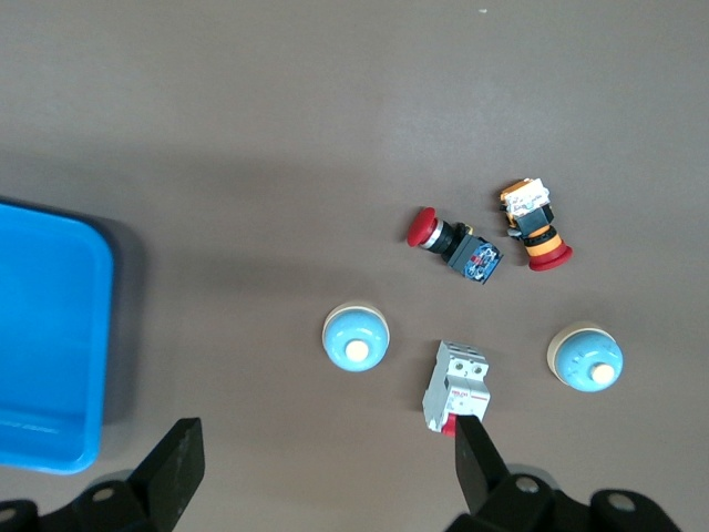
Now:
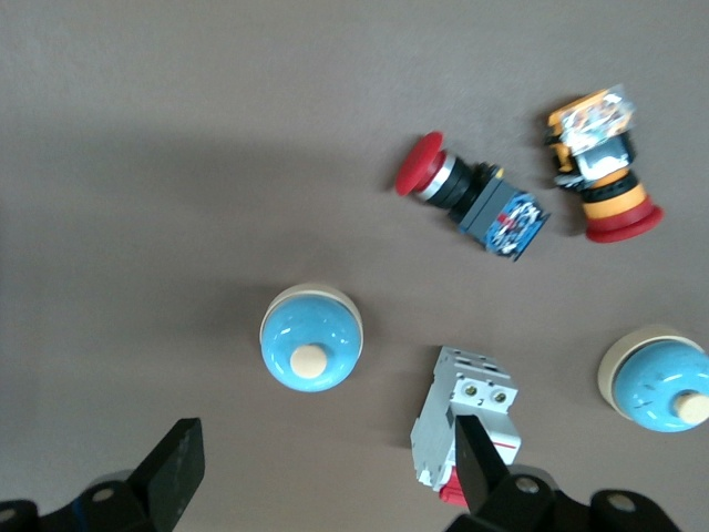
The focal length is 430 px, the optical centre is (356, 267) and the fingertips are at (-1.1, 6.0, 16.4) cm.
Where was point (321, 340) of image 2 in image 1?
[363, 338]
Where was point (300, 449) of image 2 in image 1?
[348, 412]
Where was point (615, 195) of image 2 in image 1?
[543, 242]
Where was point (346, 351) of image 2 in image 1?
[379, 345]
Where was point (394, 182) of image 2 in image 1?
[406, 237]
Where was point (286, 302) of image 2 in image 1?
[340, 314]
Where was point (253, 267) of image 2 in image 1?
[317, 291]
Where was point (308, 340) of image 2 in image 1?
[355, 338]
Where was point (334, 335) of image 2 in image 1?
[371, 334]
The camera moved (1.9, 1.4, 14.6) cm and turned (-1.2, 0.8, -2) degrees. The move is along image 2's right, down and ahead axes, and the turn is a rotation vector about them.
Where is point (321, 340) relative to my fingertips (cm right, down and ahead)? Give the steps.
In image 1: (363, 338)
Lens distortion: small
Without the rotation = (363, 338) rotated by (1.2, -0.8, 2) degrees = (355, 329)
Parallax in x = 355 − 321 = 34 px
Pixels from centre = 355 − 356 = -1 px
Depth = (focal length × move right − pixels from centre × move ahead) / parallax = (430 × 1.9 − (-1) × 14.6) / 34 = (817 − (-14.6)) / 34 = 831.6 / 34 = 24.5 cm
Right of the camera = (x − centre x) × depth / focal length = (321 − 356) × 24.5 / 430 = -2.0 cm
Down from the camera = (y − centre y) × depth / focal length = (340 − 267) × 24.5 / 430 = 4.2 cm
From the fingertips = (right, down, depth) − fingertips = (-2.0, 4.2, 24.5) − (-1.1, 6.0, 16.4) = (-0.9, -1.8, 8.1) cm
If I closed now, would that point be between the fingertips? no
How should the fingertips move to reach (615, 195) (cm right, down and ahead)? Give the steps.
In image 1: (543, 242)
Lens distortion: small
Without the rotation = (543, 242) rotated by (1.2, -0.8, 2) degrees = (537, 240)
Parallax in x = 537 − 615 = -78 px
Pixels from centre = 537 − 356 = 181 px
Depth = (focal length × move right − pixels from centre × move ahead) / parallax = (430 × 1.9 − 181 × 14.6) / (-78) = (817 − 2642.6) / (-78) = -1825.6 / (-78) = 23.4 cm
Right of the camera ≈ 14.3 cm
Down from the camera ≈ -3.9 cm
From the fingertips = (right, down, depth) − fingertips = (14.3, -3.9, 23.4) − (-1.1, 6.0, 16.4) = (15.4, -9.9, 7.0) cm
If I closed now, would that point be between the fingertips? no
